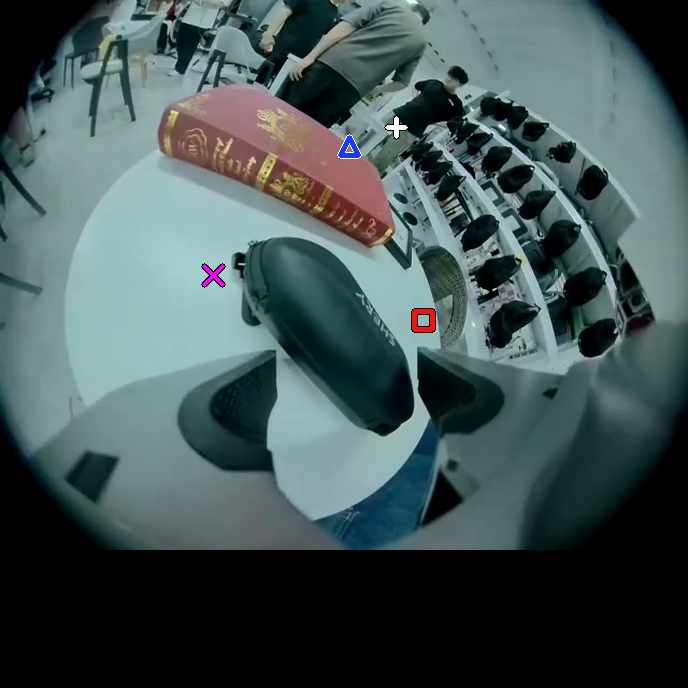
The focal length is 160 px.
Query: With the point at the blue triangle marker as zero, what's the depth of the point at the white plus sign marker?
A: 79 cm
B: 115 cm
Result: B
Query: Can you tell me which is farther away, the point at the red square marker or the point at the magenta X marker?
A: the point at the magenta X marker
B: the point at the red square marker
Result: B
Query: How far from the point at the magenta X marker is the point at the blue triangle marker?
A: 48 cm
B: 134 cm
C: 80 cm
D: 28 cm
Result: D
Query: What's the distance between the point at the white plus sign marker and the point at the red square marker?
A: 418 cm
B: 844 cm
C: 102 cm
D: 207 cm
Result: D
